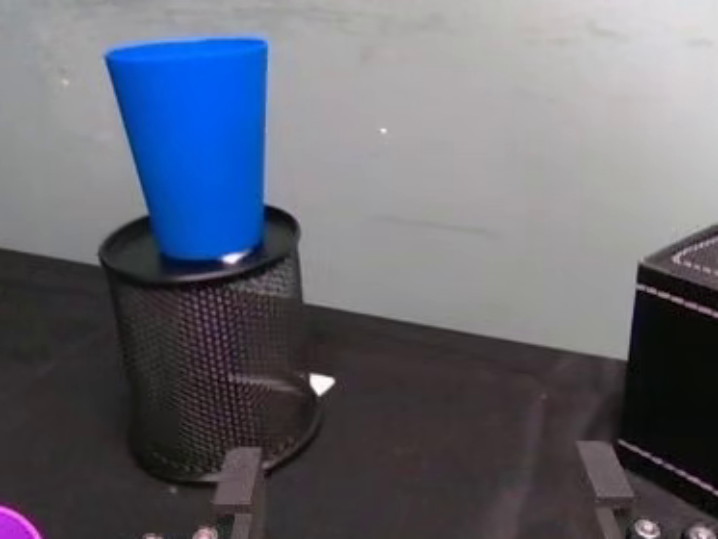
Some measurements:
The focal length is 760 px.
[request] Please compare pixel (x=52, y=368) and pixel (x=360, y=91) and say which is nearer to the camera.
[reply] pixel (x=52, y=368)
[request] which one is more distant pixel (x=153, y=174) or pixel (x=566, y=205)
[reply] pixel (x=566, y=205)
[request] farther from camera: pixel (x=318, y=283) than pixel (x=106, y=407)?
[reply] Yes.
[request] please estimate depth for pixel (x=268, y=305)
I need it in m. A rough figure will do.
[reply] 0.31
[request] Estimate, in the real 3D scene, the distance from pixel (x=268, y=305) to pixel (x=52, y=368). I need it in m. A rough figure will do.
[reply] 0.18
